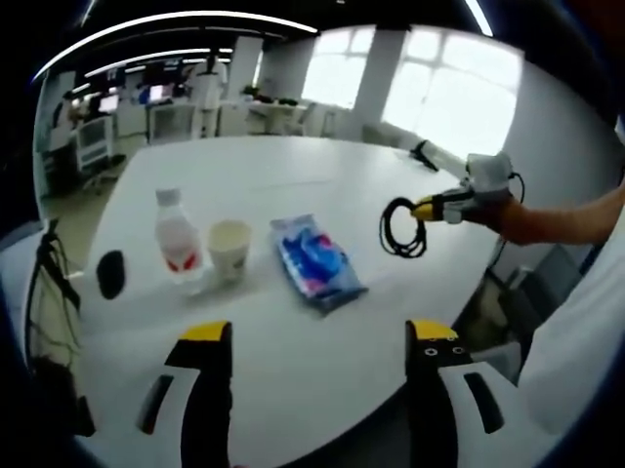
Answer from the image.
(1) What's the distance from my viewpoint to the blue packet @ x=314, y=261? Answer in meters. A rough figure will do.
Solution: about 0.34 m
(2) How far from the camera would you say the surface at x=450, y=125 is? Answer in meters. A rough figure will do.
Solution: about 1.93 m
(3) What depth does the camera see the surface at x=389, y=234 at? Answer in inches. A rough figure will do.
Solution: about 13 in
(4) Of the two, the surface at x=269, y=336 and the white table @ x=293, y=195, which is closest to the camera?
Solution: the surface at x=269, y=336
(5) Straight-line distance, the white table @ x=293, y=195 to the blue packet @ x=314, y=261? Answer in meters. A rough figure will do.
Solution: about 0.28 m
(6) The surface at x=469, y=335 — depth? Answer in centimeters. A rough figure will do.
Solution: about 112 cm
